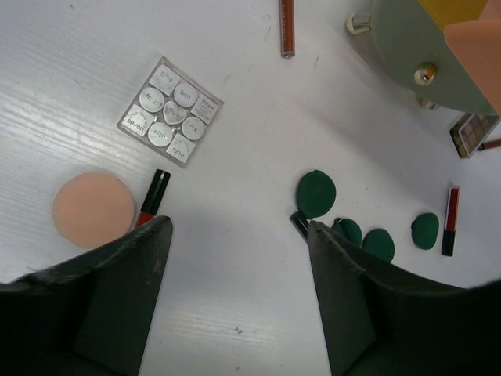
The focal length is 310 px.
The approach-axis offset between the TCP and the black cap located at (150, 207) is 0.070 m.
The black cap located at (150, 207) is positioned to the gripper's left.
